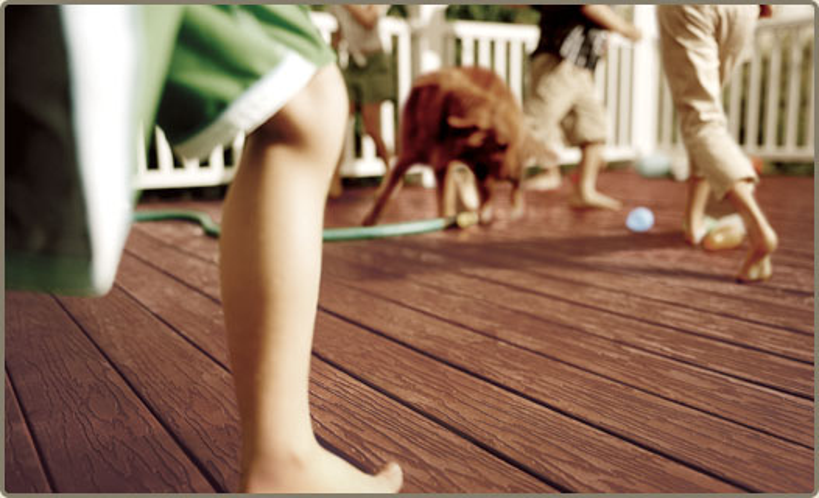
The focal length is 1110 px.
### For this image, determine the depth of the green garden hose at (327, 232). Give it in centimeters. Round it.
401

